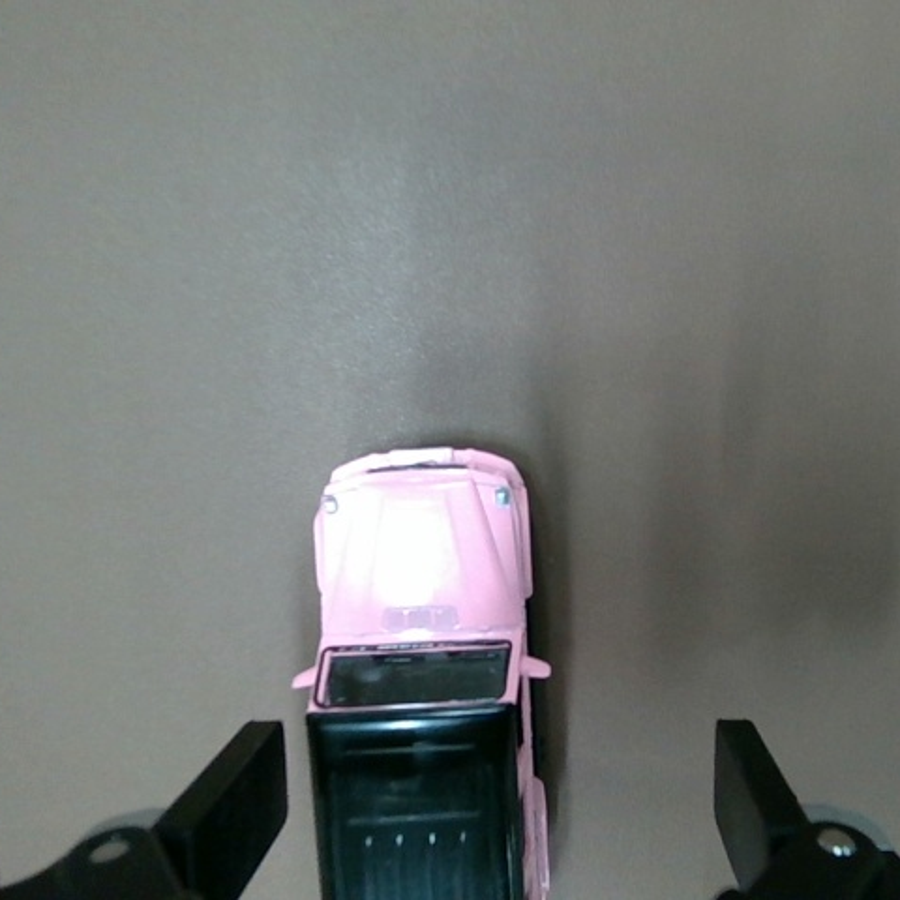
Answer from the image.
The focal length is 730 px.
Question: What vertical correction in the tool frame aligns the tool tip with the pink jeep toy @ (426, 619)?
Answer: 1.1 inches up.

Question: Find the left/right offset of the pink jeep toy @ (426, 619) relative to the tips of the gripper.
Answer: 0.6 inches left.

